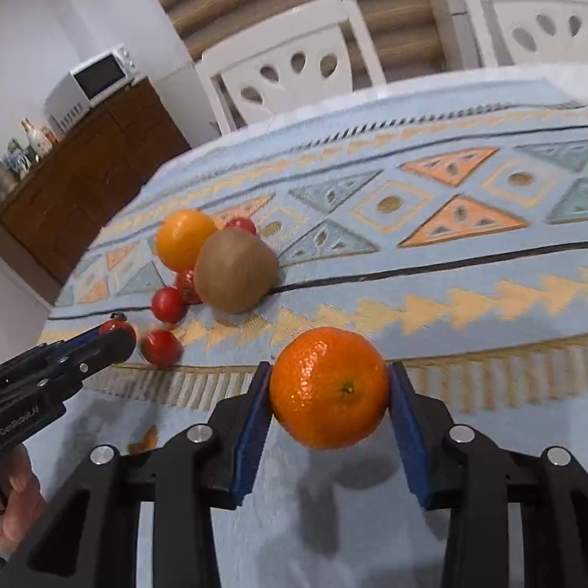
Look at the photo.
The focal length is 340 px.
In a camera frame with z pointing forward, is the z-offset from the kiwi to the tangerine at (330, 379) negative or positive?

Negative

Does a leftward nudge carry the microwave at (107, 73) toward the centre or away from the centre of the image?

Away from the centre

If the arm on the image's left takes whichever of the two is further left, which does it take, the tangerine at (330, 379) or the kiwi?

The kiwi

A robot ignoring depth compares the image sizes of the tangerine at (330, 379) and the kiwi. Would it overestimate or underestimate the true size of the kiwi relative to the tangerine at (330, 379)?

Underestimate

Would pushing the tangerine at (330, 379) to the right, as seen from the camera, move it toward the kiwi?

No

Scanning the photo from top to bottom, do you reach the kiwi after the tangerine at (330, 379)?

No

